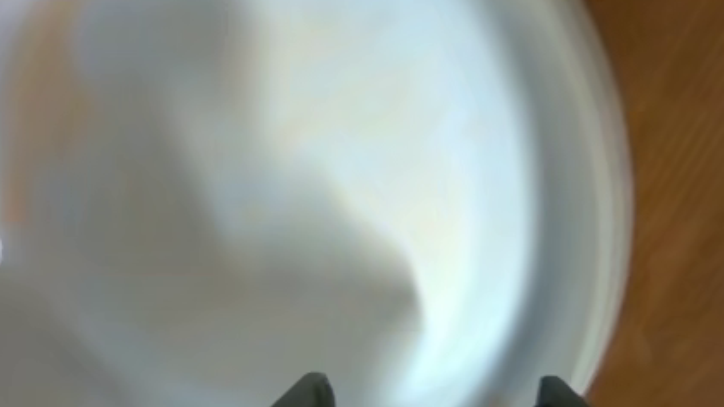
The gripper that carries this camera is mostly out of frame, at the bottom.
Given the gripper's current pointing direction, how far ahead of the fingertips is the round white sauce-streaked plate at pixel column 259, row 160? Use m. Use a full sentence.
Only counting the approach direction, the round white sauce-streaked plate at pixel column 259, row 160 is forward of the fingertip plane by 0.062 m.
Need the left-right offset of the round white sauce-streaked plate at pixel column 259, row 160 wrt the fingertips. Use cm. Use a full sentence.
Lining my fingers up with the round white sauce-streaked plate at pixel column 259, row 160 takes a sideways move of 4.4 cm to the left.
